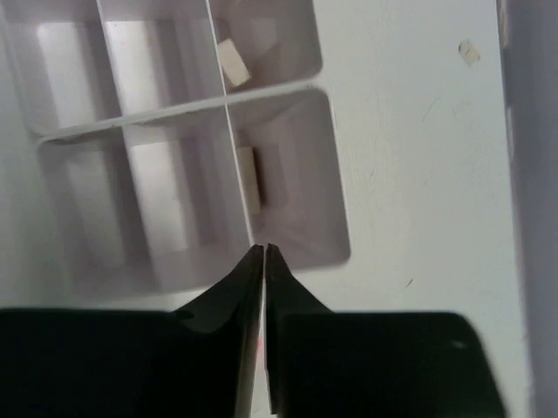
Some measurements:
tool tip to the pale eraser seen at (235, 70) along axis - 14.1 centimeters
